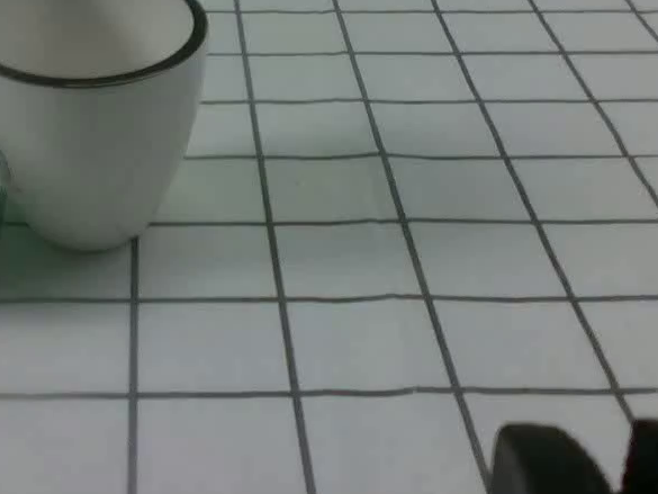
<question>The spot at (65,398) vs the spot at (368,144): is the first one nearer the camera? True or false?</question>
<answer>true</answer>
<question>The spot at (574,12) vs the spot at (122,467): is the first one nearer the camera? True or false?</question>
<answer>false</answer>
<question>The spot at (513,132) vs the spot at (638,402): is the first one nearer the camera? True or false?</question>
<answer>false</answer>
